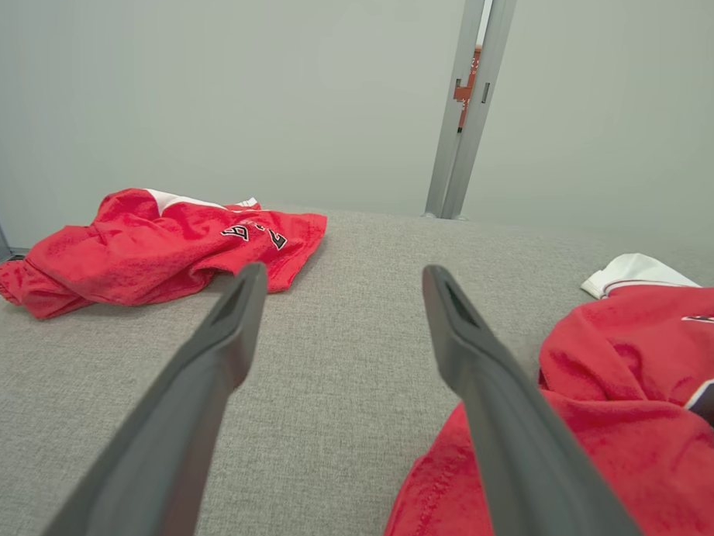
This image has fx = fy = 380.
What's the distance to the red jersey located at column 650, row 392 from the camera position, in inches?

8 in

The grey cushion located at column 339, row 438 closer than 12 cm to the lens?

nope

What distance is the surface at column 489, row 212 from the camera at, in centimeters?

80 cm

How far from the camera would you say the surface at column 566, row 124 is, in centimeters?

71 cm

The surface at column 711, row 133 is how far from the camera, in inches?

28 in

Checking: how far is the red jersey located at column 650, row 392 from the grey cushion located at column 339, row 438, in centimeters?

16 cm

